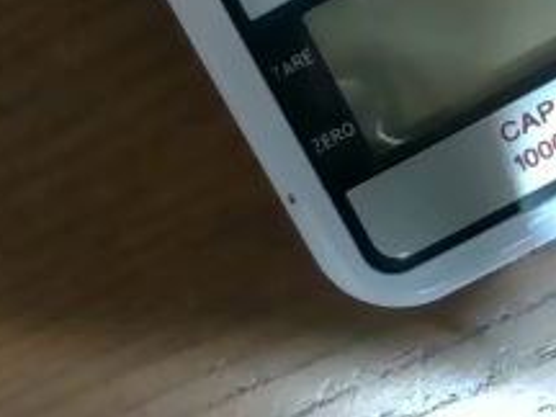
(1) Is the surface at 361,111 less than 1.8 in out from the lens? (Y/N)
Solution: N.
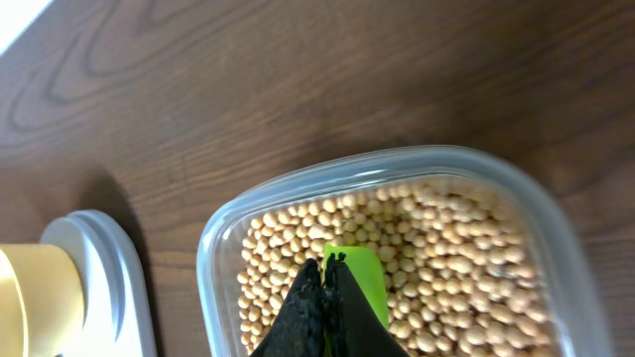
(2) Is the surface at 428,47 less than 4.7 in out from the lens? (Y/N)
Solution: N.
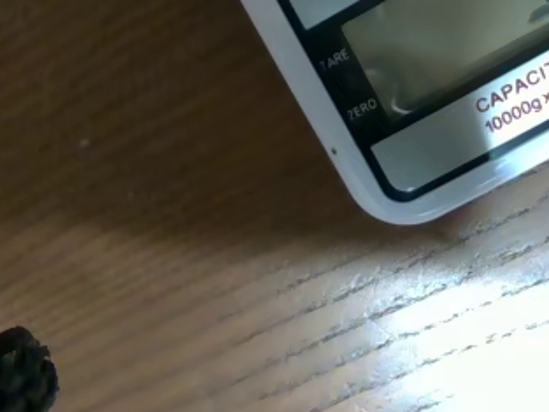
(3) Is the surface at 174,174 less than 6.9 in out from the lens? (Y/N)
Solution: Y.
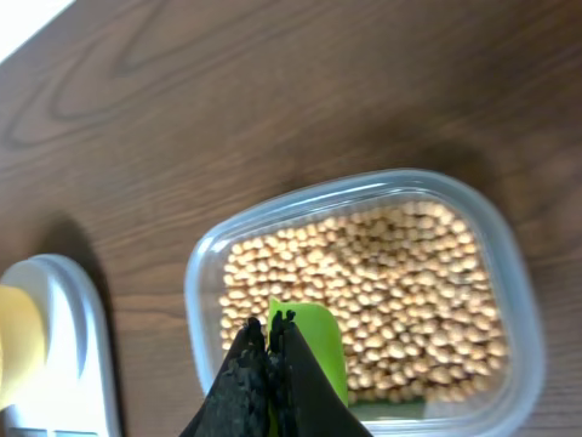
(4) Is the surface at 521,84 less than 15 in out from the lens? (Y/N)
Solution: Y.
